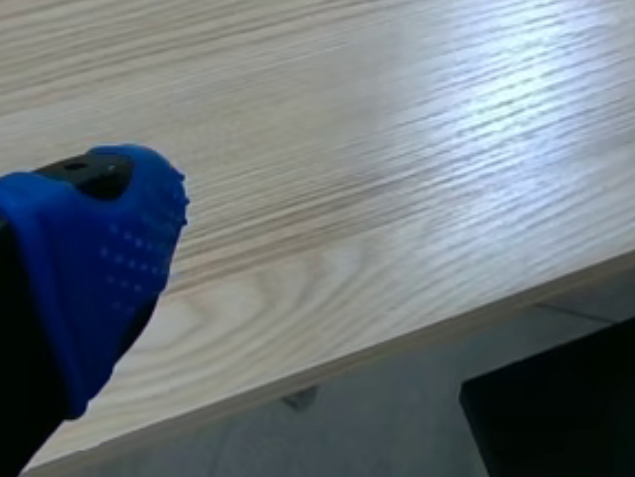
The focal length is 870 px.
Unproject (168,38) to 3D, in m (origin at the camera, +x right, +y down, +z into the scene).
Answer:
(-0.053, -0.073, 0.322)

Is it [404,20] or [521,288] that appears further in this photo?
[404,20]

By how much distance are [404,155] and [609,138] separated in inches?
2.83

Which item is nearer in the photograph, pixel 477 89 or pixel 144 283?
pixel 144 283

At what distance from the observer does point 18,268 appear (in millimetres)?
92

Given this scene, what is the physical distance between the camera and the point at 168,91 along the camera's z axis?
0.311 m

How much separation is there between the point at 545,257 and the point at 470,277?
0.025 m

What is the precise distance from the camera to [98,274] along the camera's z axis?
3.98 inches

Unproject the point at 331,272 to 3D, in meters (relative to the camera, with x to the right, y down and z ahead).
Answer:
(0.005, 0.010, 0.276)

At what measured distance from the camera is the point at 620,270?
0.901ft

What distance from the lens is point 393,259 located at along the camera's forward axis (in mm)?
276

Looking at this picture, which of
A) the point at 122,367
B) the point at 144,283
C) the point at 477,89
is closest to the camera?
the point at 144,283

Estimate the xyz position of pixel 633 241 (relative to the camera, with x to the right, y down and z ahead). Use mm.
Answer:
(102, 2, 271)

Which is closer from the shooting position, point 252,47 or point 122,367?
point 122,367

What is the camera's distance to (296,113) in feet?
0.995

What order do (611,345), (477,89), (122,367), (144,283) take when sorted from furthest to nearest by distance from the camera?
(611,345) → (477,89) → (122,367) → (144,283)

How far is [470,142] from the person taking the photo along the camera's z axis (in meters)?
0.293

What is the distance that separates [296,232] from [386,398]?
0.699 meters

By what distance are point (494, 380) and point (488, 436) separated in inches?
1.22

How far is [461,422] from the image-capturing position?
93.6 centimetres

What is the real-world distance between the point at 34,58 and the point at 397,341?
166 millimetres

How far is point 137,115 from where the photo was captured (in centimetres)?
30.7
